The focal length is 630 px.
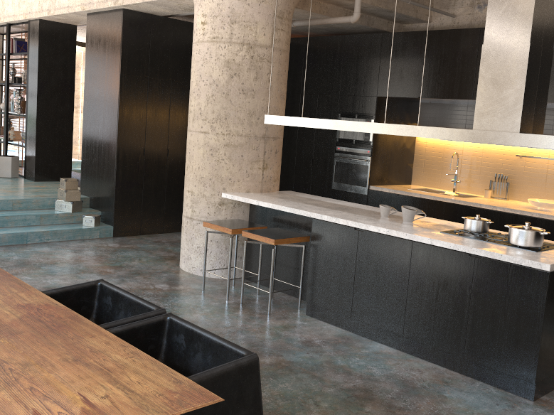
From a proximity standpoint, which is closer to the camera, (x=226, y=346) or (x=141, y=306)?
(x=226, y=346)

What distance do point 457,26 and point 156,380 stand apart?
7.68 m

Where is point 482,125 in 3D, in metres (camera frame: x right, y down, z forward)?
(1.55, -0.62, 4.70)

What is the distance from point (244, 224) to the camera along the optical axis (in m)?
6.22

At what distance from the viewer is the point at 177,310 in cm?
564

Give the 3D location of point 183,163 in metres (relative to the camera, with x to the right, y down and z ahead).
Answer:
(-1.36, -0.64, 9.18)

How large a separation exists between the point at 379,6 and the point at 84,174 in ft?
15.5

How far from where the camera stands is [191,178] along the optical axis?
6914mm

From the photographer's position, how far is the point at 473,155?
857 centimetres

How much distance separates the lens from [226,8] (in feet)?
21.3

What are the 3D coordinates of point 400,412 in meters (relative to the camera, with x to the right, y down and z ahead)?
(0.77, 1.28, 3.93)

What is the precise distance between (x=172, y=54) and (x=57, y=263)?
3.40 metres

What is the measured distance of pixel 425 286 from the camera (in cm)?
480

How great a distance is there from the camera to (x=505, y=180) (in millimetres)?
8252

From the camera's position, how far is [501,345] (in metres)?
4.36

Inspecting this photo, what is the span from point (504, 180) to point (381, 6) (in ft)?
9.19

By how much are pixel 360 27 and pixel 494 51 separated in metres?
4.62

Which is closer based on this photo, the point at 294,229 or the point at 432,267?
the point at 432,267

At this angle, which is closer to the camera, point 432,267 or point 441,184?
point 432,267

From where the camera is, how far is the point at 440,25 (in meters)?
8.89

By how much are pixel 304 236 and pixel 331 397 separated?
6.61 feet

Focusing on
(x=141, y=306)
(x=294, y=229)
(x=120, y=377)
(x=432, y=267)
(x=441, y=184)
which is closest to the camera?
(x=120, y=377)

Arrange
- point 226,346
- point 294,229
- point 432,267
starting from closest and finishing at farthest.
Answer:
point 226,346
point 432,267
point 294,229
